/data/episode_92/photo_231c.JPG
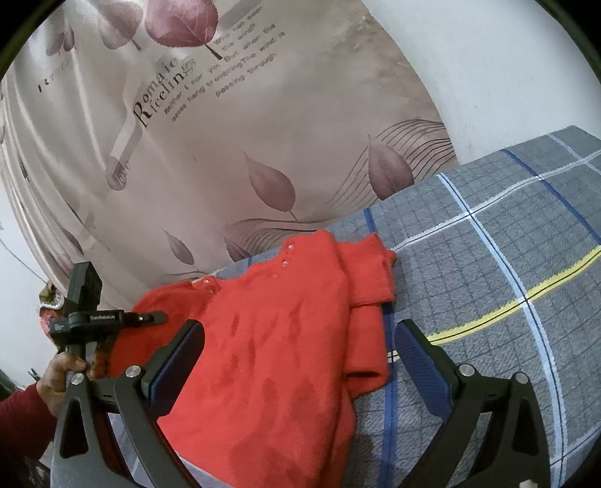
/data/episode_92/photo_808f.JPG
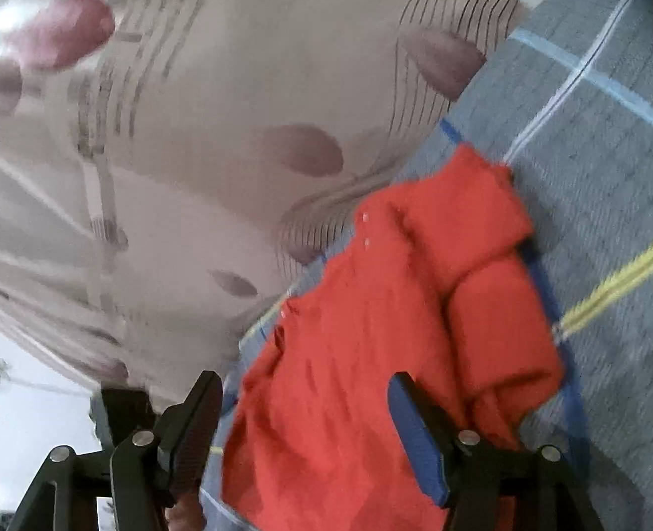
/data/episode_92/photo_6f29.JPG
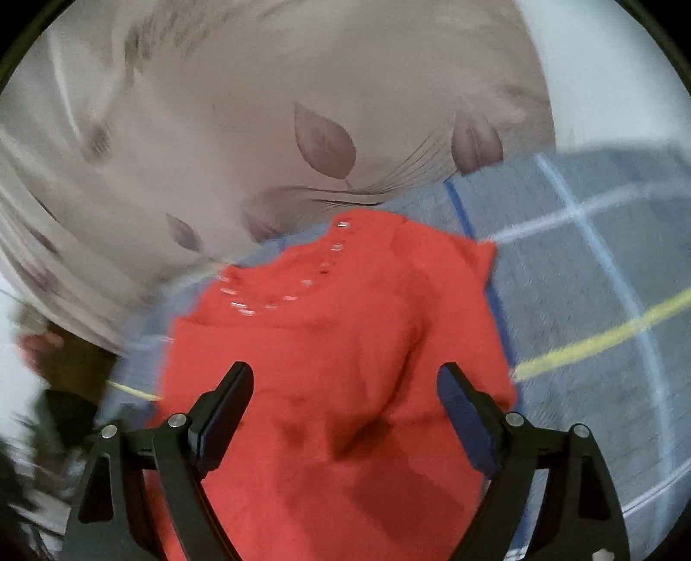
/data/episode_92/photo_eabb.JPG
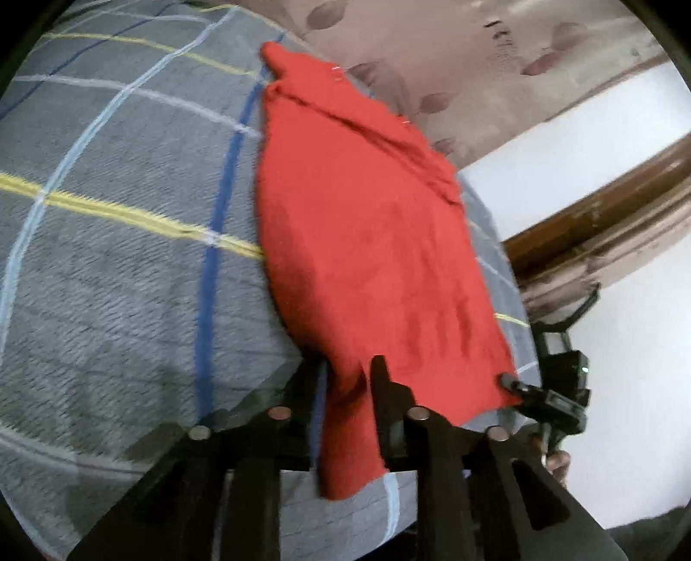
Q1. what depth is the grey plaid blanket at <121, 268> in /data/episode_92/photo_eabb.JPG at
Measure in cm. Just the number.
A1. 8

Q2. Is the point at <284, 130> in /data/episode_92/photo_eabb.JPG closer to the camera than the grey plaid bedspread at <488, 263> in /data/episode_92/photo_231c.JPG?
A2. no

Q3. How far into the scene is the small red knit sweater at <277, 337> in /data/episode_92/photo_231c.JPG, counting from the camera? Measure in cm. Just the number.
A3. 19

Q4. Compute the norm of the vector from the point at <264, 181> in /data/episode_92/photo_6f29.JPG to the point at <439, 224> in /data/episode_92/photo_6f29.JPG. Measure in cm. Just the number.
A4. 19

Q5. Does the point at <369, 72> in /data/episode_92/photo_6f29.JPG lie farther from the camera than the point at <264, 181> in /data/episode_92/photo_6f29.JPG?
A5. no

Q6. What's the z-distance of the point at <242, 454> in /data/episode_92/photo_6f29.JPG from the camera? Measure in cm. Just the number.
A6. 18

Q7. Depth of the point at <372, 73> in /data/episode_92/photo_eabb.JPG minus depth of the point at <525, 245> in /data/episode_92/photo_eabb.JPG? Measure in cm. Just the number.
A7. -61

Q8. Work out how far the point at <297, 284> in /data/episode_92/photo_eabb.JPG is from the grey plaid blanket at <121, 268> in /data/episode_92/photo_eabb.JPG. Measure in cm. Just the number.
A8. 9

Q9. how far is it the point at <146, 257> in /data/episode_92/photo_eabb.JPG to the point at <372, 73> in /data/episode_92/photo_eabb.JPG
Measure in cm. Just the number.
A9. 53

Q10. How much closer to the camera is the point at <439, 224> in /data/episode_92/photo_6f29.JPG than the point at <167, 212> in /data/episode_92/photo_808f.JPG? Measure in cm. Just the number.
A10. 13

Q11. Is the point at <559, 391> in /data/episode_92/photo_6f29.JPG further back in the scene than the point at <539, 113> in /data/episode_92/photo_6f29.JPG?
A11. no

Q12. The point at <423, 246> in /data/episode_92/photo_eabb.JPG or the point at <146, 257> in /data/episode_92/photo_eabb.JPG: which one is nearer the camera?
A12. point at <146, 257> in /data/episode_92/photo_eabb.JPG

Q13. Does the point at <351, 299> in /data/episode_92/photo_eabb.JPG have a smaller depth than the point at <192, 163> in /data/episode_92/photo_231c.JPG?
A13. yes

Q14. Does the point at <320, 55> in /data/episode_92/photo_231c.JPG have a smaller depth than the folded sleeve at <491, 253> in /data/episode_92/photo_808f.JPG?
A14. no

